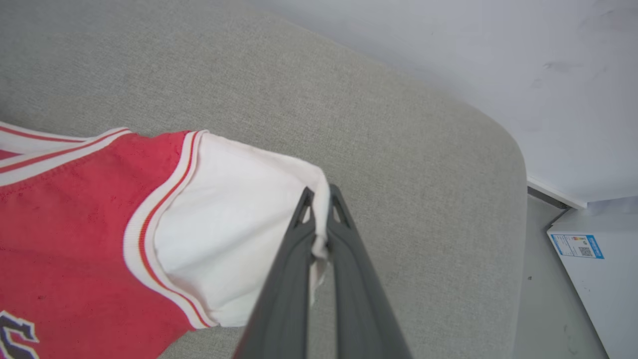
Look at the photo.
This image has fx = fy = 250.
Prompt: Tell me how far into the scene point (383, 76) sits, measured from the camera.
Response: 31.8cm.

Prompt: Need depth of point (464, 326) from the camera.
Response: Maybe 25.3cm.

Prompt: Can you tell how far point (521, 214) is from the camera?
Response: 32.1cm, roughly.

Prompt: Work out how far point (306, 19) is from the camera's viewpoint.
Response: Around 44.8cm.

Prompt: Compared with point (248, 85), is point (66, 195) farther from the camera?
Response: No

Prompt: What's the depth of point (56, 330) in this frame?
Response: About 15.6cm from the camera.

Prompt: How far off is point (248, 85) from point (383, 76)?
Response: About 17.2cm apart.

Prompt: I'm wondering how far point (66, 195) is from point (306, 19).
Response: Straight line: 44.5cm.

